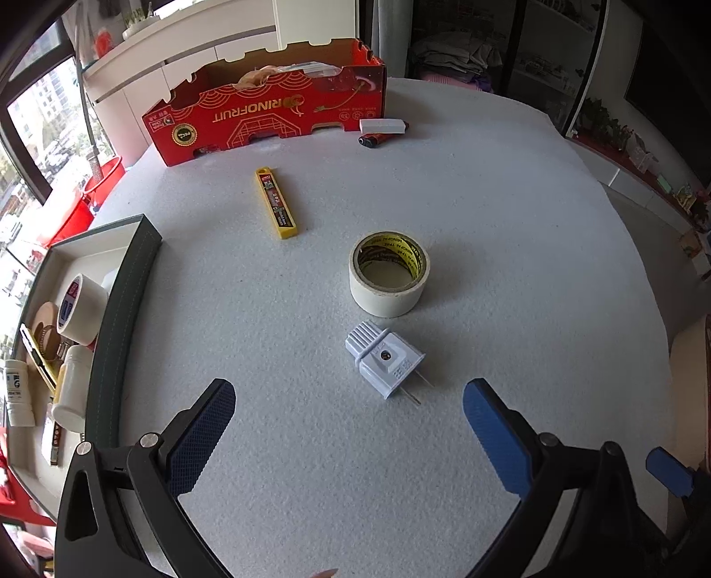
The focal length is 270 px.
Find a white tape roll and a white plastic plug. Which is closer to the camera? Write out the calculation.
White tape roll: at (378, 247), depth ≈ 17.5 cm
White plastic plug: at (386, 358), depth ≈ 14.6 cm
Compare the depths: 14.6 < 17.5
Closer to the camera: white plastic plug
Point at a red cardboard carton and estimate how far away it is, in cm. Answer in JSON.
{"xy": [208, 115], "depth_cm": 22.6}
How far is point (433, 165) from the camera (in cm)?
24.7
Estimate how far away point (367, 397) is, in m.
0.151
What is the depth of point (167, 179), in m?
0.260
